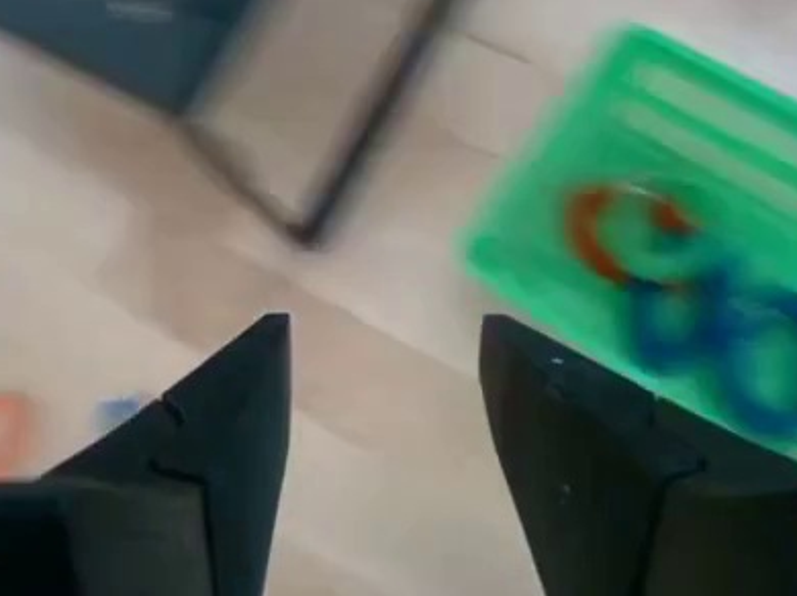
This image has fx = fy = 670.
My fingers vs the green bin at x=795, y=266: how far apart, left to right? Roughly is fine. Use a full sentence.
=> To line the gripper up with the green bin at x=795, y=266, it needs to move 7 inches to the right.
Moving forward 10 inches along where it's aimed, does the hand stay short of the green bin at x=795, y=266?
=> No.
